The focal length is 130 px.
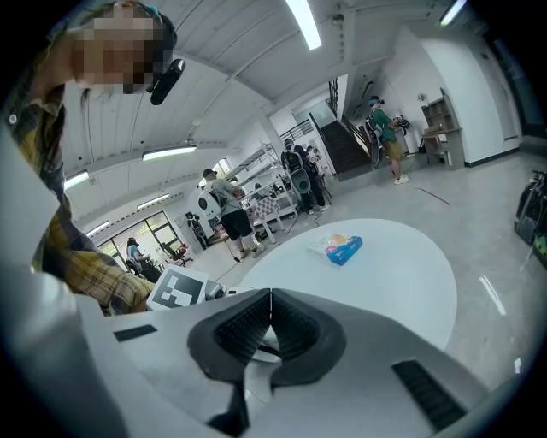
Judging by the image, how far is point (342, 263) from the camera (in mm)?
255

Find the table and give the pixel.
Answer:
(393, 287)

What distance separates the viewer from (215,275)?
2167 millimetres

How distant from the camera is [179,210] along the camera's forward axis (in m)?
4.45

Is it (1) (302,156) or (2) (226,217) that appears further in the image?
(1) (302,156)

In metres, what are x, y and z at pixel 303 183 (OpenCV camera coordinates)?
(0.558, -0.747, 2.289)

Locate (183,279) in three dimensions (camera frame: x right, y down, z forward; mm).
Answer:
(-120, 74, 145)

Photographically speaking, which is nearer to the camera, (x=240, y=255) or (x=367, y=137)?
(x=240, y=255)

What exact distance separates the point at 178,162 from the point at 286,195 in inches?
124.03

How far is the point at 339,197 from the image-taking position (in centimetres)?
280.9

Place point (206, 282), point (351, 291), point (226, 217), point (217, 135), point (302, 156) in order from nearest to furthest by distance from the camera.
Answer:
point (206, 282), point (351, 291), point (226, 217), point (302, 156), point (217, 135)

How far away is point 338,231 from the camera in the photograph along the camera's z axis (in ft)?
1.26

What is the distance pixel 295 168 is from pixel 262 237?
151.4 centimetres

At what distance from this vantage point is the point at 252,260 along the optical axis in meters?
2.04

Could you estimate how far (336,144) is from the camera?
4.60m

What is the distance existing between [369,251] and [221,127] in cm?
370.8

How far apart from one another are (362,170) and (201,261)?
5205mm

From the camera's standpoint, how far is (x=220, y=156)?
377.9cm
